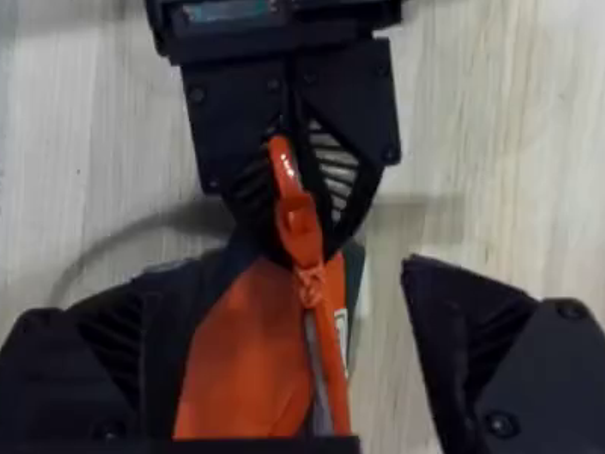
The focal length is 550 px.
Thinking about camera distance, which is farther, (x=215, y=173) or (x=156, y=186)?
(x=156, y=186)

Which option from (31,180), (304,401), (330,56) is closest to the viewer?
(330,56)

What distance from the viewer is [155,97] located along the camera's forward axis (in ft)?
1.028

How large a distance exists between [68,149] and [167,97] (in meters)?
0.063

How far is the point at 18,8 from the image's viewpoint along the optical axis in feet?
1.003

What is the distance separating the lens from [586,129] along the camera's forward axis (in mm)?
331

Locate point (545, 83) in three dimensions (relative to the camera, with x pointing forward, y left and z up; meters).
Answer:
(0.328, -0.143, 0.084)

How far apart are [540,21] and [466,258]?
0.474 feet

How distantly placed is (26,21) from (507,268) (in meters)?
0.310

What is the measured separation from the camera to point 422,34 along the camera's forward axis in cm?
32.1

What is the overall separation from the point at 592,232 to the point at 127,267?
277mm

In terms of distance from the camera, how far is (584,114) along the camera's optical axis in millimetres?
330

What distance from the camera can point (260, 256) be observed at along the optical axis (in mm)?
257

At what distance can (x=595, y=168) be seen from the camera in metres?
0.333

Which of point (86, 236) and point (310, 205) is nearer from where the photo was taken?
point (310, 205)

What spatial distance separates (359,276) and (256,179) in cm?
10.2

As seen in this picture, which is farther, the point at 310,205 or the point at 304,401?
the point at 304,401

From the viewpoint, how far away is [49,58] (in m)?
0.308

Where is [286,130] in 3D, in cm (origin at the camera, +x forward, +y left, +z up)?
(22.9, 0.7, 4.0)

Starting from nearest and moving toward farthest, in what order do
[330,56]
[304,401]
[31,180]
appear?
[330,56] < [304,401] < [31,180]

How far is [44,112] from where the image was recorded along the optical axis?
1.017 ft

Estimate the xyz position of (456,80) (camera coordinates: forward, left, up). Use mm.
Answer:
(324, -89, 85)

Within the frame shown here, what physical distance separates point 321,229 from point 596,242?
19.1cm
